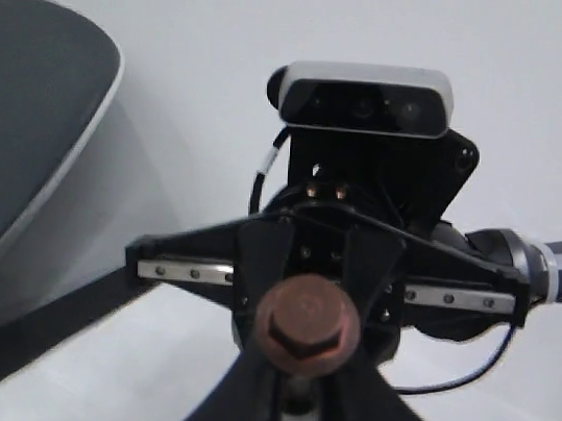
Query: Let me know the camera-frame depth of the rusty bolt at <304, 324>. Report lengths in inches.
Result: Measured from the camera, the rusty bolt at <304, 324> is 3.5 in away.
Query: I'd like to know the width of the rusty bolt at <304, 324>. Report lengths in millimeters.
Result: The width across the rusty bolt at <304, 324> works out to 19 mm.
